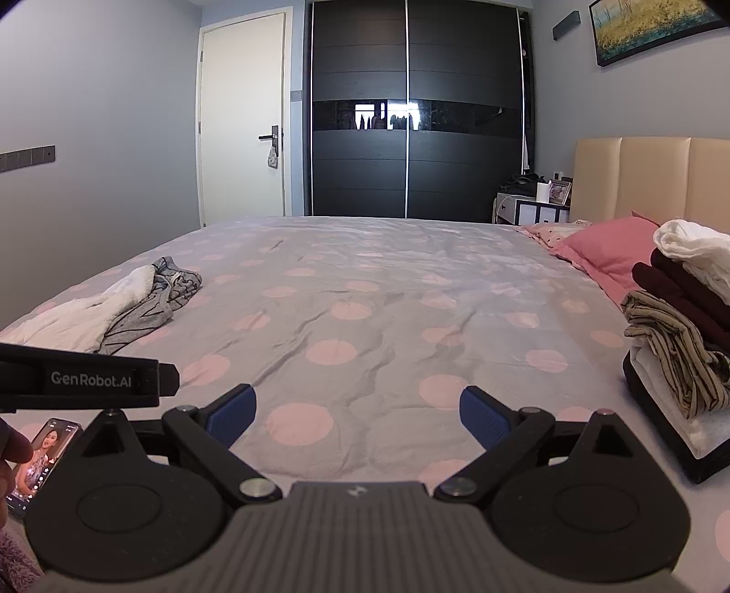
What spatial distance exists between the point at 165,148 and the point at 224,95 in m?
0.702

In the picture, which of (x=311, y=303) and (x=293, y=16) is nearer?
(x=311, y=303)

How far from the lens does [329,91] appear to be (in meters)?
2.301

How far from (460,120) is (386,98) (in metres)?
0.589

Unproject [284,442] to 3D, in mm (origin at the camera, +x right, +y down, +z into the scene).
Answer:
(-76, 135, 320)

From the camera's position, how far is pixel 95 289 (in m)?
0.749

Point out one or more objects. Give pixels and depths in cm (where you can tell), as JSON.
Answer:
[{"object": "phone", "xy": [41, 456]}, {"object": "door", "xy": [247, 123], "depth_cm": 239.4}, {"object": "pink pillow", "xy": [607, 251], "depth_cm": 81.3}, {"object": "beige headboard", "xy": [662, 183]}, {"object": "dark wardrobe", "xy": [411, 114], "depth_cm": 229.3}]

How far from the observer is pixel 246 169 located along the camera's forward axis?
100.04 inches

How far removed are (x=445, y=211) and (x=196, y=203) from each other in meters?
2.079

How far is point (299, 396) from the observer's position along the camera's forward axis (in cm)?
39.2

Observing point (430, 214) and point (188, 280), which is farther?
point (430, 214)

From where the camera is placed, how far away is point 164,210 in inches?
86.97

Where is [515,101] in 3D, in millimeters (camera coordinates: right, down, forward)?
(1215, -1612, 2117)

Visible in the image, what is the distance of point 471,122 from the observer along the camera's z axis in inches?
88.48

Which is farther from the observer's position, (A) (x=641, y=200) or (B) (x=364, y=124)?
(B) (x=364, y=124)

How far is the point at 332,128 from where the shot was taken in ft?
7.933

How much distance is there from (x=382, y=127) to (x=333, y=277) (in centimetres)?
204.5

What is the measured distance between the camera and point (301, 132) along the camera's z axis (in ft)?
7.847
